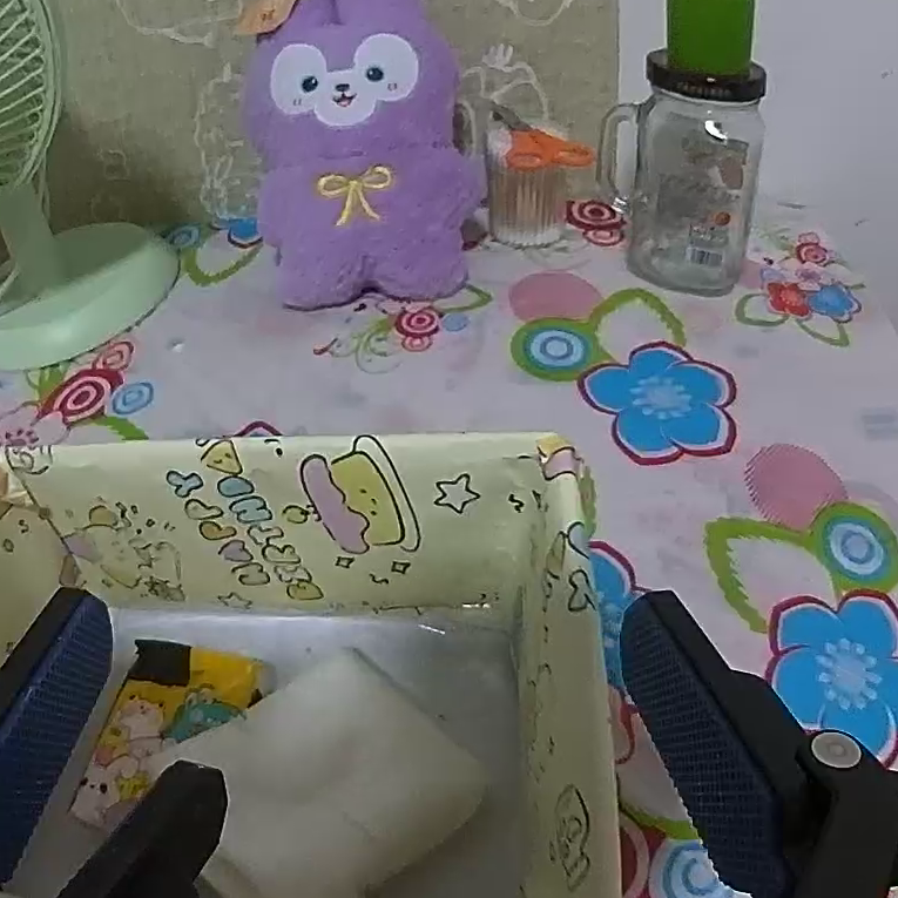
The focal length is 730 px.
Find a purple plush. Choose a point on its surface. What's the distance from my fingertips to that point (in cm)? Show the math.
Where the fingertips would meet: at (370, 603), depth ≈ 12.9 cm
Purple plush: at (366, 195), depth ≈ 40.6 cm
Forward = object depth - fingertip depth = 40.6 - 12.9 = 27.7 cm
Right of the fingertips ≈ 0.0 cm
Down from the fingertips ≈ -15.7 cm
Straight-line distance = √(forward² + right² + down²) = √(27.7² + 0.0² + (-15.7)²) = 31.8 cm
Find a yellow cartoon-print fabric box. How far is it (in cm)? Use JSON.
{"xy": [458, 519], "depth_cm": 22.3}
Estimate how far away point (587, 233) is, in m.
0.48
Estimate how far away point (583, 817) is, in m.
0.13
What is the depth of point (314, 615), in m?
0.26
